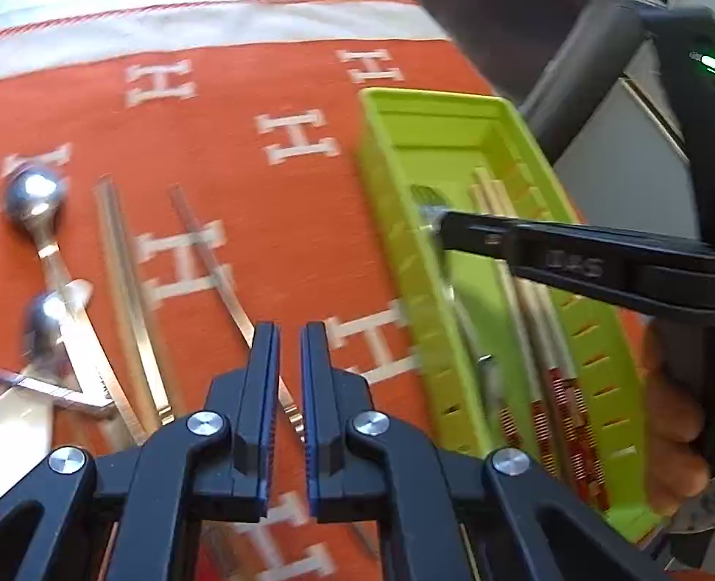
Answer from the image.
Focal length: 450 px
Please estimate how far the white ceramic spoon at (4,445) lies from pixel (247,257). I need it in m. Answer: 0.161m
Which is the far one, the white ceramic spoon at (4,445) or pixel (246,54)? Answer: Pixel (246,54)
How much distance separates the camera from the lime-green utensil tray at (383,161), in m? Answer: 0.248m
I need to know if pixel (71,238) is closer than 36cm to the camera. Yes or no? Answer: Yes
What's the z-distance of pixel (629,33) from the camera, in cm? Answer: 54.6cm
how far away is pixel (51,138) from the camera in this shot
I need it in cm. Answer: 23.0cm
